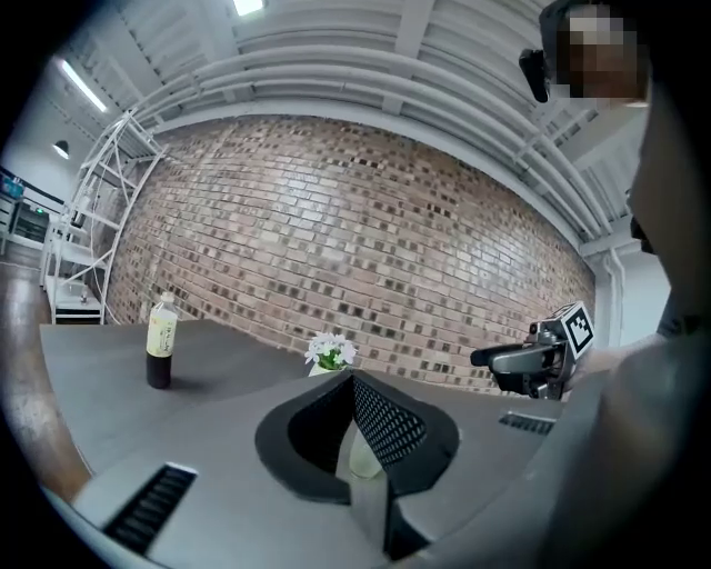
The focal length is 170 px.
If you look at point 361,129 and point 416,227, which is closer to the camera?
point 416,227

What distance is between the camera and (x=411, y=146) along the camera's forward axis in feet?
3.270

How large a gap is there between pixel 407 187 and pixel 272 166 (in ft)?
2.877

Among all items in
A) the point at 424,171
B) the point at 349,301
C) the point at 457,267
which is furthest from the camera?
the point at 424,171

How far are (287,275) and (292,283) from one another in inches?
2.19

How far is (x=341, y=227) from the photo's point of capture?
0.873m

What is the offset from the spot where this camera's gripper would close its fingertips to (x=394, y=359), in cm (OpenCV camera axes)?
(19.9, 34.1, 69.8)

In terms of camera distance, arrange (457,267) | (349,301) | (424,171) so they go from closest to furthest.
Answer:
(349,301)
(457,267)
(424,171)

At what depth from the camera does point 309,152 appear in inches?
36.53

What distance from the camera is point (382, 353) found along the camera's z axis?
808 mm

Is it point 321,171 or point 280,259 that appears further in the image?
point 321,171

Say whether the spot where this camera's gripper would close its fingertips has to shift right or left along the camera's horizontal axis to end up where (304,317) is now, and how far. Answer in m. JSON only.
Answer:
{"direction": "left", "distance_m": 0.255}

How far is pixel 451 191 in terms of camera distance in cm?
96.3

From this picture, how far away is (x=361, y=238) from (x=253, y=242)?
593 mm

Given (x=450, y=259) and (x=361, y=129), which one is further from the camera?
(x=361, y=129)

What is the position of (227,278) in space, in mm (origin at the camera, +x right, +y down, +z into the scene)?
(-703, -26, 796)

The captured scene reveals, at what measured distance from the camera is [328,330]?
80.4 cm

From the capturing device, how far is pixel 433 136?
1031 mm

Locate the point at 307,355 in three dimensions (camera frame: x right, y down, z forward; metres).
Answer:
(-0.172, 0.261, 0.569)

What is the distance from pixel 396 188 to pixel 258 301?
101.9cm

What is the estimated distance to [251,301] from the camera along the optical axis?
2.600 feet

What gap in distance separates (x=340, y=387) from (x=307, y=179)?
109.8 centimetres

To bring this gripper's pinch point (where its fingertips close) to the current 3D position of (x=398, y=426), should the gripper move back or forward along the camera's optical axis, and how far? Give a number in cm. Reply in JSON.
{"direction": "back", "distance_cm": 5.1}

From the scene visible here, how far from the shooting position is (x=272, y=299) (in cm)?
80.2

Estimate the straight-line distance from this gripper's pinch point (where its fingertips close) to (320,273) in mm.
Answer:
754

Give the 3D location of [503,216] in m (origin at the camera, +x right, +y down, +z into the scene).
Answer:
(1.140, -0.513, 0.981)

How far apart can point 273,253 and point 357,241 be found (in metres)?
0.446
